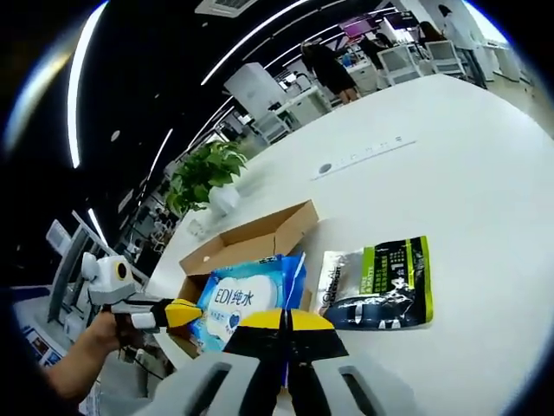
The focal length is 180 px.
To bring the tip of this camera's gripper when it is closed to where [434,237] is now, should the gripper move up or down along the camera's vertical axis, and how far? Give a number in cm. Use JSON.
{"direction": "up", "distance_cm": 3.7}

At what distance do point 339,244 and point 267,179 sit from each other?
0.494 meters

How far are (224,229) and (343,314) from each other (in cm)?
55.6

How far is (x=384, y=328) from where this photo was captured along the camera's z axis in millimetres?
160

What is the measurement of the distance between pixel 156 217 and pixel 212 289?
6.592 metres

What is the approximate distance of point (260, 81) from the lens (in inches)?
159.93

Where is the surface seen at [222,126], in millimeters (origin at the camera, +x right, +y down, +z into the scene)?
(-2073, -3196, 5228)

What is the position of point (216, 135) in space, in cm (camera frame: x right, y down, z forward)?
(-229.7, -293.8, 533.6)

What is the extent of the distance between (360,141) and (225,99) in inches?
234.95

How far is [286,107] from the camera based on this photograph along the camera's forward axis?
2.680 m

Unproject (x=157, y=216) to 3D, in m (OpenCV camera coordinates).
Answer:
(-4.406, -0.242, 5.180)

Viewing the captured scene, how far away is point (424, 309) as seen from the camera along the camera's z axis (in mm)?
140

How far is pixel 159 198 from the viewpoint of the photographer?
536.7 cm

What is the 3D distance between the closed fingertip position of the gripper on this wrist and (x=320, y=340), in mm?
56

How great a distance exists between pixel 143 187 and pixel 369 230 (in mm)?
7055

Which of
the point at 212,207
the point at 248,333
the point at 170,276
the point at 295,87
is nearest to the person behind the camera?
the point at 248,333

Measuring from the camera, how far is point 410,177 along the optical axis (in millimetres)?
266

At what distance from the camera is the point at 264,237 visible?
395mm

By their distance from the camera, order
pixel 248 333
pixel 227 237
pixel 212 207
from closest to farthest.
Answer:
pixel 248 333 → pixel 227 237 → pixel 212 207

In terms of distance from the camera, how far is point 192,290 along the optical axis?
37.7 cm

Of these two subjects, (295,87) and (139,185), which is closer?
(295,87)

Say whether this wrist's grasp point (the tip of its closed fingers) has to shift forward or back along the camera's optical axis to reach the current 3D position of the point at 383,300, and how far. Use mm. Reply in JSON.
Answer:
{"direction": "forward", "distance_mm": 56}

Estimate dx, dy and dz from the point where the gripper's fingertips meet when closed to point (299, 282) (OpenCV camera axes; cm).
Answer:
(-0.1, -1.1, 0.2)

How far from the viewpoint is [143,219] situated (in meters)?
4.938

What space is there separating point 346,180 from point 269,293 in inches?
12.56

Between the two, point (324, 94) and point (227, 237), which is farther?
point (324, 94)

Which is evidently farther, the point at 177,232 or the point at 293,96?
the point at 293,96
